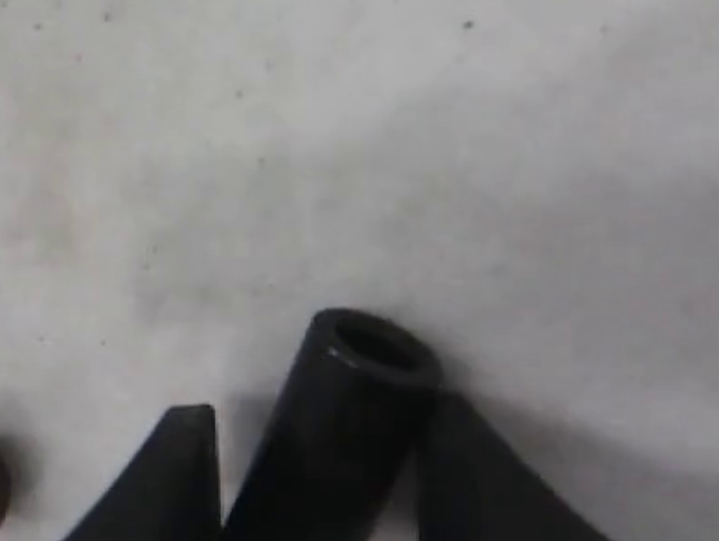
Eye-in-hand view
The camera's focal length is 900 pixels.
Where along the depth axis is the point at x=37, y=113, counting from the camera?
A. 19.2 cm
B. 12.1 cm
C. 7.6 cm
B
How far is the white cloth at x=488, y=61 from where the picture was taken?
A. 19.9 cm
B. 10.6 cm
B
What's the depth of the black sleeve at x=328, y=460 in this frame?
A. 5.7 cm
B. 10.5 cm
B
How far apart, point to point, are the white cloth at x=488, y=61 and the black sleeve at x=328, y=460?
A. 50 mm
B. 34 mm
A
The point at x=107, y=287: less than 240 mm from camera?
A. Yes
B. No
A
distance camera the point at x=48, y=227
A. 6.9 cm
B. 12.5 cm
B
